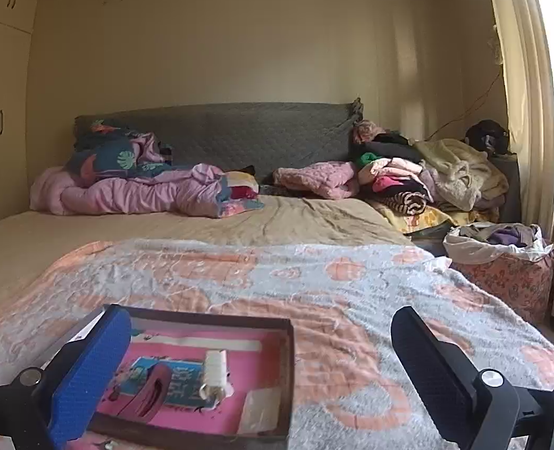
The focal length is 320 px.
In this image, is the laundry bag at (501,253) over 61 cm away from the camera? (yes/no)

yes

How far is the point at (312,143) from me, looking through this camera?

210.8 cm

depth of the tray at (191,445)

23.3 cm

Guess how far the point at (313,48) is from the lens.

217.3 cm

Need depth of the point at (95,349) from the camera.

7.9 cm

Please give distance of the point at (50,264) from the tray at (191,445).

72.9 cm

